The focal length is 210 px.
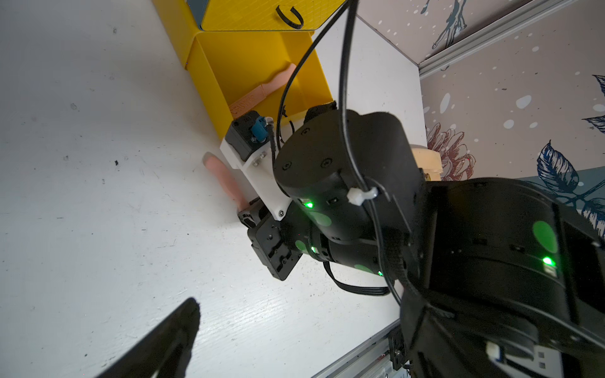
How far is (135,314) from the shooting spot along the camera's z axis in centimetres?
21.9

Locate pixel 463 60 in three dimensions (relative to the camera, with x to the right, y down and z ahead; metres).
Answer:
(0.556, -0.401, 0.727)

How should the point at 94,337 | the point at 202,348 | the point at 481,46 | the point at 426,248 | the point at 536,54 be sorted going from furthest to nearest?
the point at 481,46, the point at 536,54, the point at 202,348, the point at 94,337, the point at 426,248

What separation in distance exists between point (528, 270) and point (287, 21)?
27.2 cm

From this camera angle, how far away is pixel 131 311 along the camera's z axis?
8.54 inches

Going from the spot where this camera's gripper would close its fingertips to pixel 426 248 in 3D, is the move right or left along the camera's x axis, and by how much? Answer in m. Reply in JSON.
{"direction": "right", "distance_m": 0.077}

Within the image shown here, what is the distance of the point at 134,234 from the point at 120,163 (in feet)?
0.23

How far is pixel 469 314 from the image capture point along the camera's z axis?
0.343 ft

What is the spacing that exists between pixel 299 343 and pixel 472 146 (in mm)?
763

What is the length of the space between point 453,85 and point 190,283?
939 mm

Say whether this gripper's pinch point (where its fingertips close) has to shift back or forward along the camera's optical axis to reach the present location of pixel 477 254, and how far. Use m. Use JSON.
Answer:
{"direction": "forward", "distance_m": 0.020}

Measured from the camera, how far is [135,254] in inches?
8.79

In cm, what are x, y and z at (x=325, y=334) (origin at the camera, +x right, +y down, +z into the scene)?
(4.1, 23.9, 36.1)

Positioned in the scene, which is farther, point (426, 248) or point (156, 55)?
point (156, 55)

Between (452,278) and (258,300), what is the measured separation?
253mm

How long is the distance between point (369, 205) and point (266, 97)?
28.7 centimetres

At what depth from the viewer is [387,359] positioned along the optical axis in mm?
453

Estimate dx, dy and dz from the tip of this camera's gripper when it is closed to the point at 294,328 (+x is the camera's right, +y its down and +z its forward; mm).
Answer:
(-10, 156, 231)

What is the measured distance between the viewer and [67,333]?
0.19 metres

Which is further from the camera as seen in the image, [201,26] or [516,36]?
[516,36]

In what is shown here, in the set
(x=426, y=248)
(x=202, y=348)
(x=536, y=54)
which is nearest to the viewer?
(x=426, y=248)

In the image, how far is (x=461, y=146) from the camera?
0.72 m

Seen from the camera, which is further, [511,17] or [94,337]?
[511,17]

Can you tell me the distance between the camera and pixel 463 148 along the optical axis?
718 millimetres

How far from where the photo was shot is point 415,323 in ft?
0.28

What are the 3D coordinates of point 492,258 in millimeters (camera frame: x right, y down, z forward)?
(101, 36, 111)

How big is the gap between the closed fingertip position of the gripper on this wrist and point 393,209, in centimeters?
6.3
